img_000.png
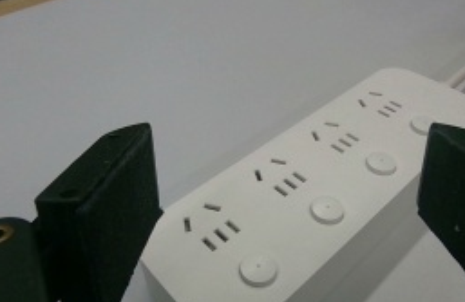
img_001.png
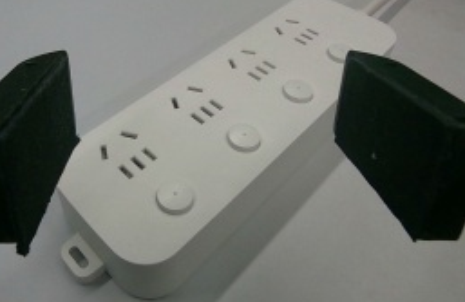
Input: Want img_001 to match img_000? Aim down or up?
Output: Up
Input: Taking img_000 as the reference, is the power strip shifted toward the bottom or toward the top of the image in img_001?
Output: Toward the top
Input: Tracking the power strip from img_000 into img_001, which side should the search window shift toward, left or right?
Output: Left
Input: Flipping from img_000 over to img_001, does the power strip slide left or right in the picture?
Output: Left
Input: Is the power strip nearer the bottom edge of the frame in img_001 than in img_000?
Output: No
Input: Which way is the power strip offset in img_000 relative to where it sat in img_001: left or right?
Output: Right
